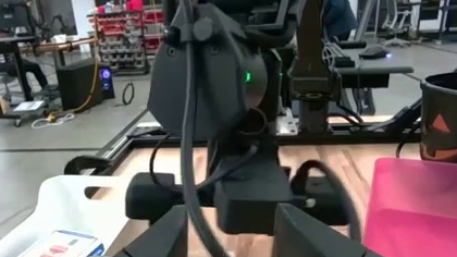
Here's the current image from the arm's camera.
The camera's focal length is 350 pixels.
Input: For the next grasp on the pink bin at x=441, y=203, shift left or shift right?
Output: Right, as far as I can tell.
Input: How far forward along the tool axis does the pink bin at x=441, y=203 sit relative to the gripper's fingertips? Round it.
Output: About 28 cm along the axis.
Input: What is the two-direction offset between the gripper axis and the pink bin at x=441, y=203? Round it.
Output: You'd move 28 cm right and 14 cm down.
